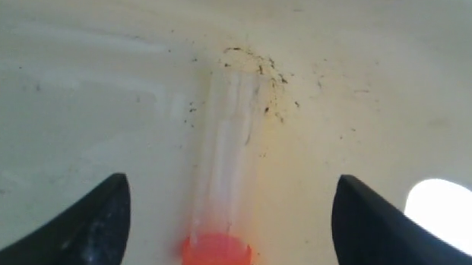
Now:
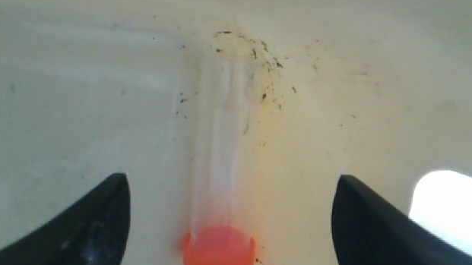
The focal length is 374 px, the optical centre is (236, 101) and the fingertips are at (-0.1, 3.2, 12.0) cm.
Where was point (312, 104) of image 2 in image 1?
[314, 118]
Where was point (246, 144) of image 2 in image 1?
[247, 154]
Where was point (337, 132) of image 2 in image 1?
[336, 144]
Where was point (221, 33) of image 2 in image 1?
[231, 49]
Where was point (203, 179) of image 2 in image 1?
[205, 185]
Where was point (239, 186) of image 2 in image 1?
[238, 194]
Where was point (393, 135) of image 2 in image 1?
[391, 147]
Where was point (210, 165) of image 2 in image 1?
[212, 172]
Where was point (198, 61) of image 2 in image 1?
[207, 74]
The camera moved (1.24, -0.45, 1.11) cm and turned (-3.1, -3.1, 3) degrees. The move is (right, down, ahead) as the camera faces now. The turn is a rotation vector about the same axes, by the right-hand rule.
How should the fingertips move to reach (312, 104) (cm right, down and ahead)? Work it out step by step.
In image 1: (314, 118)
Lens distortion: small
Without the rotation = (314, 118) rotated by (3.1, 3.1, -3) degrees = (336, 93)
Parallax in x = 336 - 312 = 24 px
Pixels from centre = 336 - 236 = 100 px
Depth = (focal length × move right - pixels from centre × move ahead) / parallax = (374 × 1.24 - 100 × 1.11) / 24 = (463.76 - 111) / 24 = 352.76 / 24 = 14.7 cm
Right of the camera = (x - centre x) × depth / focal length = (312 - 236) × 14.7 / 374 = 3.0 cm
Down from the camera = (y - centre y) × depth / focal length = (104 - 101) × 14.7 / 374 = 0.1 cm
From the fingertips = (right, down, depth) - fingertips = (3.0, 0.1, 14.7) - (-0.1, 3.2, 12.0) = (3.1, -3.1, 2.7) cm
Between the fingers? no
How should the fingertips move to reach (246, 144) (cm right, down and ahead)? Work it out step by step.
In image 1: (247, 154)
Lens distortion: small
Without the rotation = (247, 154) rotated by (3.1, 3.1, -3) degrees = (269, 132)
Parallax in x = 269 - 246 = 23 px
Pixels from centre = 269 - 236 = 33 px
Depth = (focal length × move right - pixels from centre × move ahead) / parallax = (374 × 1.24 - 33 × 1.11) / 23 = (463.76 - 36.63) / 23 = 427.13 / 23 = 18.6 cm
Right of the camera = (x - centre x) × depth / focal length = (246 - 236) × 18.6 / 374 = 0.5 cm
Down from the camera = (y - centre y) × depth / focal length = (144 - 101) × 18.6 / 374 = 2.1 cm
From the fingertips = (right, down, depth) - fingertips = (0.5, 2.1, 18.6) - (-0.1, 3.2, 12.0) = (0.6, -1.1, 6.6) cm
Between the fingers? no
